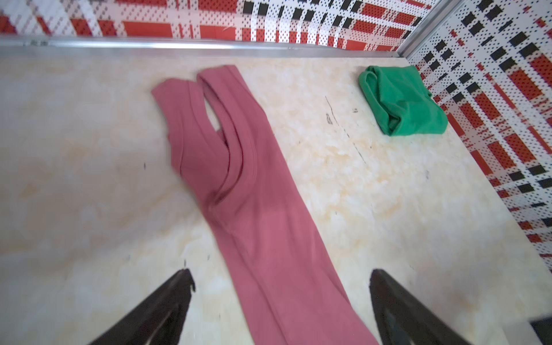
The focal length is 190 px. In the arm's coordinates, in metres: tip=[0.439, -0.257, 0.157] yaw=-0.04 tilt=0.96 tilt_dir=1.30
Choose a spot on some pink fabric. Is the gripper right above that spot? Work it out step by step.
Pink fabric: pixel (296, 306)
Spot straight below the gripper: (235, 277)
Error right in the image ≈ 0.073 m
Error up in the image ≈ -0.028 m
Image right, in the arm's axes = (cos(yaw), sin(yaw)) = (cos(-0.04), sin(-0.04)) = (0.999, -0.040)
Image up, in the arm's axes = (-sin(yaw), cos(yaw)) = (0.040, 0.999)
Move = error right × image right + error up × image up = 0.073 × (0.999, -0.040) + (-0.028) × (0.040, 0.999) = (0.072, -0.031) m
New position = tip + move = (0.439, -0.257) + (0.072, -0.031) = (0.511, -0.288) m
Distance to move = √(0.072² + (-0.031)²) = 0.078 m
Lined up (within 0.02 m)? 0.078 ≥ 0.02, so no
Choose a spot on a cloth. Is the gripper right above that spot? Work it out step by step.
Cloth: pixel (407, 113)
Spot straight below the gripper: (235, 277)
Error right in the image ≈ 0.299 m
Error up in the image ≈ 0.265 m
Image right, in the arm's axes = (cos(yaw), sin(yaw)) = (cos(-0.04), sin(-0.04)) = (0.999, -0.040)
Image up, in the arm's axes = (-sin(yaw), cos(yaw)) = (0.040, 0.999)
Move = error right × image right + error up × image up = 0.299 × (0.999, -0.040) + 0.265 × (0.040, 0.999) = (0.309, 0.253) m
New position = tip + move = (0.439, -0.257) + (0.309, 0.253) = (0.748, -0.004) m
Distance to move = √(0.309² + 0.253²) = 0.399 m
Lined up (within 0.02 m)? 0.399 ≥ 0.02, so no
